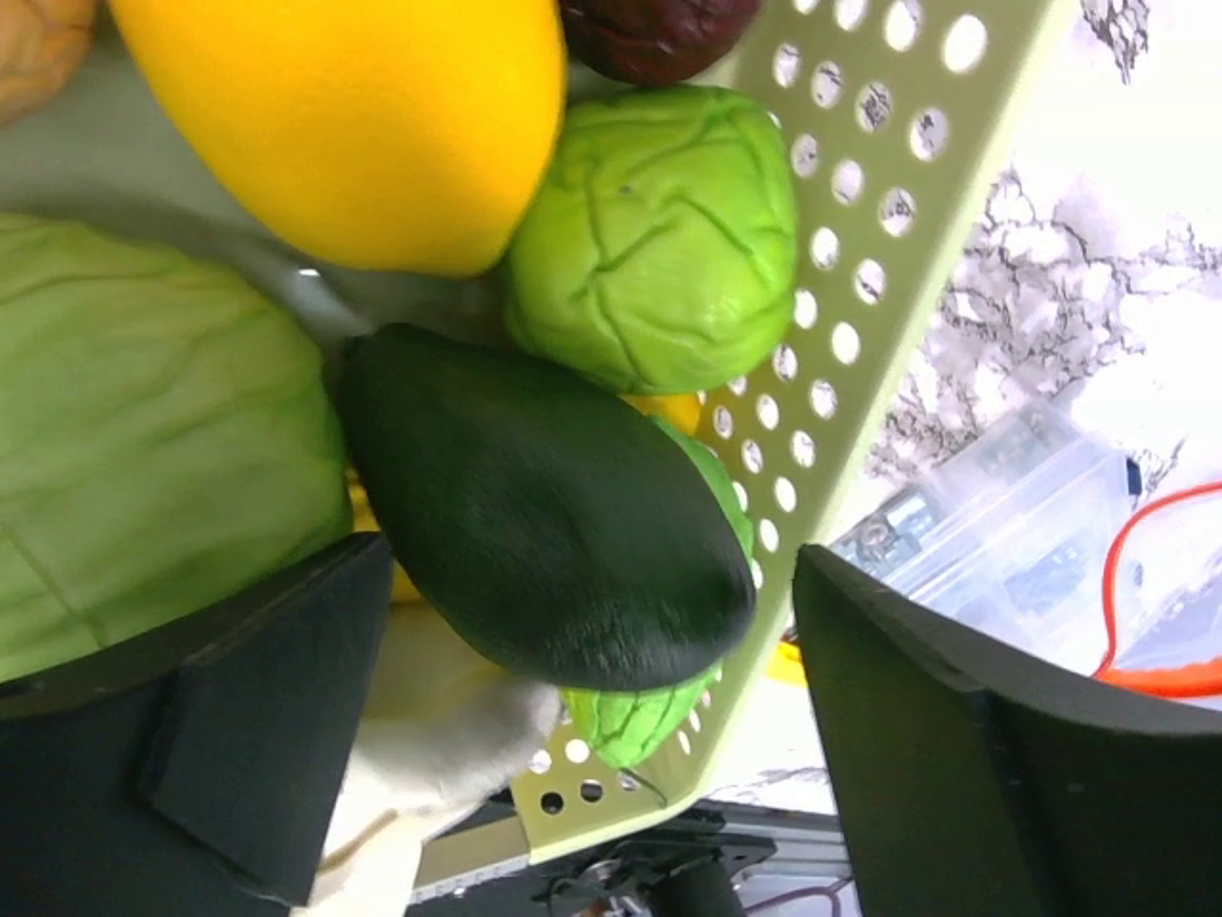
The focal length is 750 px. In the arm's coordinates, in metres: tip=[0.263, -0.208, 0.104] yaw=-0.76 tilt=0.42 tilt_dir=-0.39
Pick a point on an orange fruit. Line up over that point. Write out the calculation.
Orange fruit: at (379, 128)
Where the gripper would land: (584, 561)
Gap right in the picture ~ -0.020 m
Gap up in the picture ~ 0.078 m
Picture right, in the arm's axes = (cos(yaw), sin(yaw)) = (cos(-0.76), sin(-0.76)) = (0.725, -0.689)
Picture up, in the arm's axes = (-sin(yaw), cos(yaw)) = (0.689, 0.725)
Move = gap right * picture right + gap up * picture up = -0.020 * (0.725, -0.689) + 0.078 * (0.689, 0.725) = (0.039, 0.070) m
Goal = tip + move = (0.263, -0.208) + (0.039, 0.070) = (0.302, -0.138) m
Distance to move = sqrt(0.039**2 + 0.070**2) = 0.080 m
Lined up already (within 0.02 m)? 0.080 >= 0.02, so no
